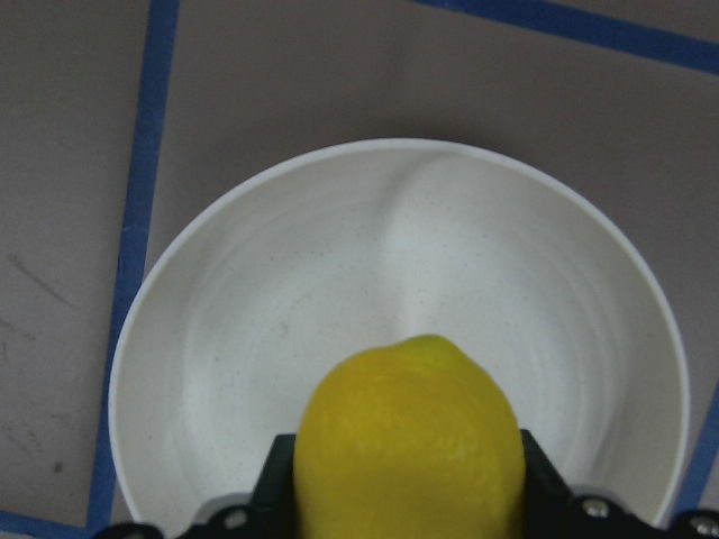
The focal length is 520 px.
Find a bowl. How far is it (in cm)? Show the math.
Pixel: (357, 246)
Opposite edges: (118, 341), (676, 327)
Size in the image = √((676 − 118)² + (341 − 327)²) = 558 px
True size ≈ 18.4 cm
Depth = focal length × true size ÷ size in the image = 520 × 18.4 ÷ 558 = 17.1 cm
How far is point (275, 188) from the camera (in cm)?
16.8
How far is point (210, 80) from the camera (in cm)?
18.4
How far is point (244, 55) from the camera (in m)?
0.182
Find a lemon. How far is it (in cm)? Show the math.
Pixel: (408, 444)
Opposite edges: (297, 437), (520, 437)
Size in the image = 520 − 297 = 223 px
True size ≈ 6.2 cm
Depth = focal length × true size ÷ size in the image = 520 × 6.2 ÷ 223 = 14.5 cm
